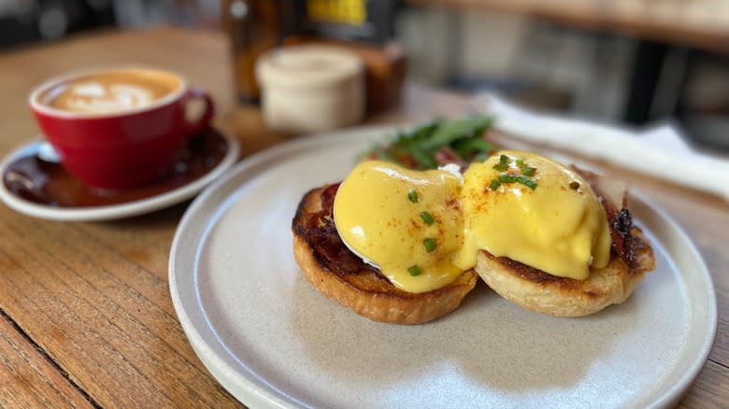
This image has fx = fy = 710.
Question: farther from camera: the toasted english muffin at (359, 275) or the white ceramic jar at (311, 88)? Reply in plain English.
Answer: It's the white ceramic jar.

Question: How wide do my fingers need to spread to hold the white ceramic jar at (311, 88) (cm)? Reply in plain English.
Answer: 8.1 cm or so.

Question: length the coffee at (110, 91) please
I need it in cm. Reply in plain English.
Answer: Best guess, 9.4 cm.

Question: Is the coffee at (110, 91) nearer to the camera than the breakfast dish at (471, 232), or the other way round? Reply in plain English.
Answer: The breakfast dish is closer to the camera.

